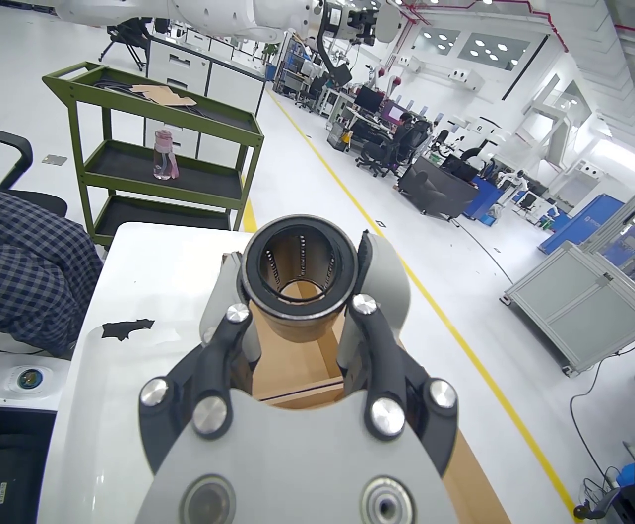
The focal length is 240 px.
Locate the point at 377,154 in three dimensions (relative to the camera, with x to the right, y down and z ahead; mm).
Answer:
(1104, -1631, 3865)

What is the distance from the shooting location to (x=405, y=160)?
403.4cm

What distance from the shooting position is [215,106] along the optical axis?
108.9 centimetres

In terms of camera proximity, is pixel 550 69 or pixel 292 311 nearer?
pixel 292 311

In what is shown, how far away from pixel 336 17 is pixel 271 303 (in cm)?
48.7

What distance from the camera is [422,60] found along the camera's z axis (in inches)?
204.48

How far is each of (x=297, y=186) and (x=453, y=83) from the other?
4.65 m

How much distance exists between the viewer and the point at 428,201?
3137 mm

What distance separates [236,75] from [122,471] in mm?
1929

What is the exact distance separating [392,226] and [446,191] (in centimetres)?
112.7

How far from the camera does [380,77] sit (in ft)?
17.33

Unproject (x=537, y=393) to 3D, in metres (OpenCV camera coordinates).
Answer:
(1.545, 0.955, 1.453)

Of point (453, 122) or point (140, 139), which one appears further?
point (453, 122)

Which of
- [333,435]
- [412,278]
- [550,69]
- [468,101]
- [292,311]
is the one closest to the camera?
[333,435]

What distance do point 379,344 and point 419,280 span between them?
6.871 feet

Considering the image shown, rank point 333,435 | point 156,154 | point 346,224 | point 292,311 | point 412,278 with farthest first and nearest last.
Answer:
point 346,224
point 412,278
point 156,154
point 292,311
point 333,435

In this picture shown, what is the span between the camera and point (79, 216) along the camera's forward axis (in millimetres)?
1220

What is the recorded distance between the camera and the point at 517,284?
2.04 meters

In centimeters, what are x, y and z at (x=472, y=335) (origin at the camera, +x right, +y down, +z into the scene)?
(118.9, 60.7, 167.1)

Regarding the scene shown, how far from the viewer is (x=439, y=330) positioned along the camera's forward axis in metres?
1.59

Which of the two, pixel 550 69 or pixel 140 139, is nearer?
pixel 140 139

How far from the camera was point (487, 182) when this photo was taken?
3367 mm

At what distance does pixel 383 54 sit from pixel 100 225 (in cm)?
703.3
